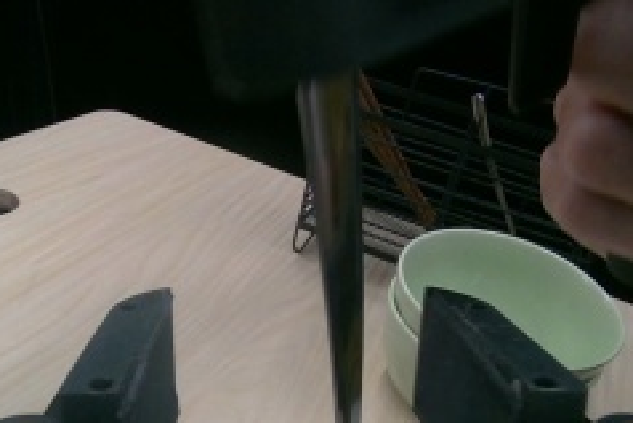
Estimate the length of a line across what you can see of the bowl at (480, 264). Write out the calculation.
True span: about 12.3 cm
Edges: (397, 264), (624, 331)
Span in the image = sqrt((624 - 397)^2 + (331 - 264)^2) = 237 px
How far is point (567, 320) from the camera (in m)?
0.339
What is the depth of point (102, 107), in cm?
148.9
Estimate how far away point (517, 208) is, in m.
0.421
